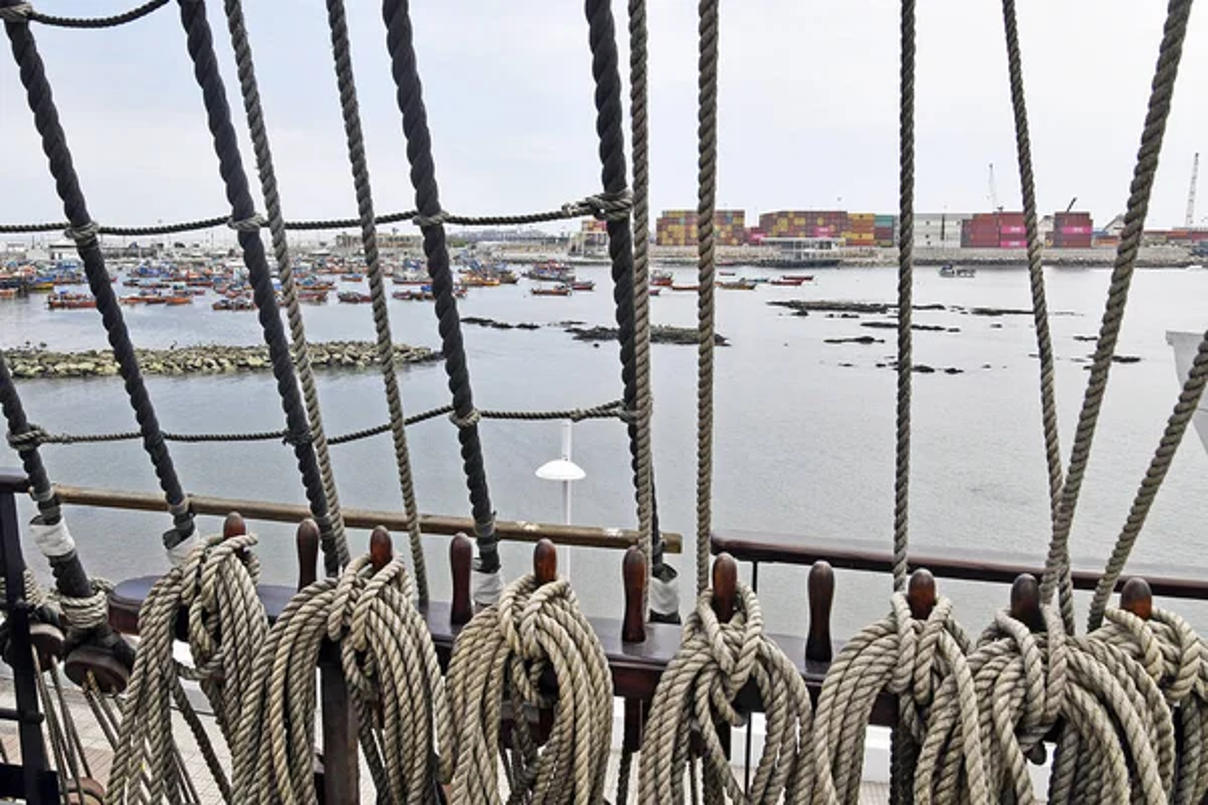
Identify the one closer to the camera: pixel (x=641, y=645) or pixel (x=1098, y=649).
pixel (x=1098, y=649)
Camera-to-knotted rope at pixel (x=713, y=705) range? Use feet. Number only.
7
Camera distance of the wooden belaying pin at pixel (x=820, y=610)? Use feet. Number only.
8
Measure the knotted rope at pixel (x=713, y=705) to the wooden belaying pin at pixel (x=820, y=610), straight line. Use feet. Number only.
1
